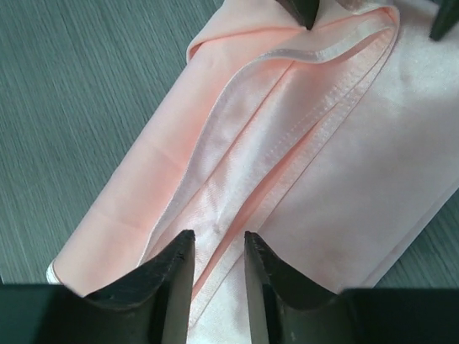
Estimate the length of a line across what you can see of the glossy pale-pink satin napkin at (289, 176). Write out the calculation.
Actual size ≈ 15.3 cm
Edges: (177, 81), (392, 263)
Size in pixels = √((392 - 177)² + (263 - 81)²) = 282 px
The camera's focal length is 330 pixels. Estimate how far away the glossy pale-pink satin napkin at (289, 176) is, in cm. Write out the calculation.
Depth = focal length · actual size / size in pixels = 330 · 15.3 / 282 = 17.9 cm
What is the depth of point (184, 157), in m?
0.186
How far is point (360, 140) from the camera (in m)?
0.171
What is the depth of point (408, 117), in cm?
16.5
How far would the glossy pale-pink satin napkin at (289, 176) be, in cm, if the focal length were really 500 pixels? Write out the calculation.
Depth = focal length · actual size / size in pixels = 500 · 15.3 / 282 = 27.1 cm
